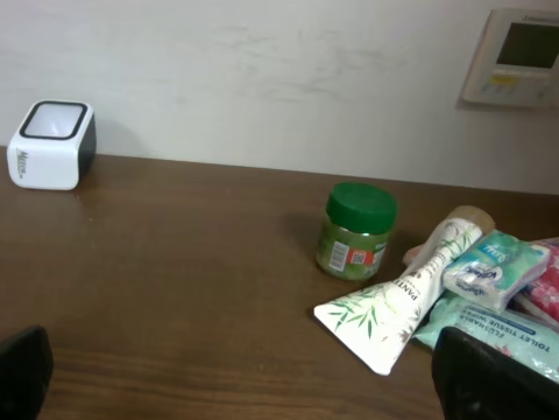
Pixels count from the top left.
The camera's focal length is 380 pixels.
Question: To grab the green wipes pack at (556, 356), do I steer left or right? Reply in plain English.
Answer: The answer is right.

Question: How much left-right adjustment before the fingers are lined up with the tube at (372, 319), in mm? Reply in plain English.
Answer: 110mm right, more or less.

Question: In the direction the gripper is pointing, how far off is the tube, in mm? Reply in plain English.
Answer: 175mm in the pointing direction.

